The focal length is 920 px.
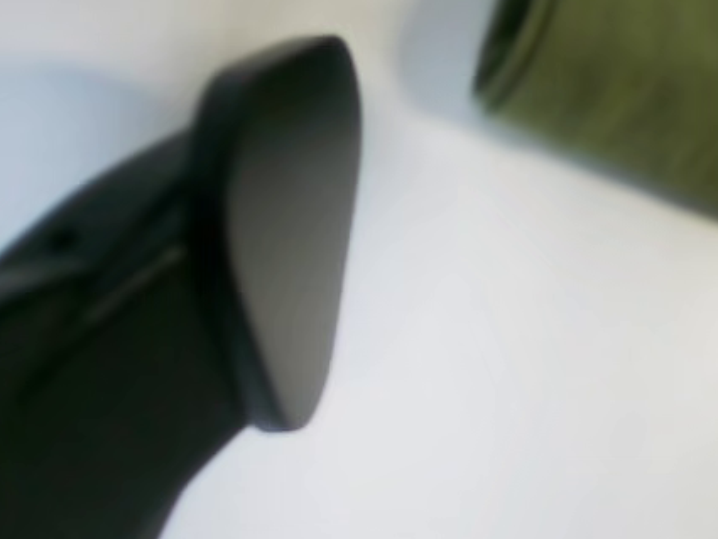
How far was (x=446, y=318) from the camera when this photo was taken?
0.152 meters

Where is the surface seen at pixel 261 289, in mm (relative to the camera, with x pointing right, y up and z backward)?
(-9, -2, -94)

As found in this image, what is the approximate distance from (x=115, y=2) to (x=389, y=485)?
0.281ft

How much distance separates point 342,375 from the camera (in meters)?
0.151

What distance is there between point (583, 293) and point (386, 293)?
0.033 meters

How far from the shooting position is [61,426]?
0.079 metres

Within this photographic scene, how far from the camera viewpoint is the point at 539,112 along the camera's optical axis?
153mm

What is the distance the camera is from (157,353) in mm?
87

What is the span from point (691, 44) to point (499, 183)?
0.044 m

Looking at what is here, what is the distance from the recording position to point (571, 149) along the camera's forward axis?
15.5 centimetres

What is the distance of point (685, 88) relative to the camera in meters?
0.155

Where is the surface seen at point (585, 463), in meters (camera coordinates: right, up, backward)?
(0.038, -0.032, -0.154)

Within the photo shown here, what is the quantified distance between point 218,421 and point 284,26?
76 mm

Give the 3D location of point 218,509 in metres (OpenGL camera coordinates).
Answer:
(-0.019, -0.034, -0.148)

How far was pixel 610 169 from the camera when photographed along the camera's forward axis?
0.510 feet

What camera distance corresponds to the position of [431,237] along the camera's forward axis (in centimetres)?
15.3
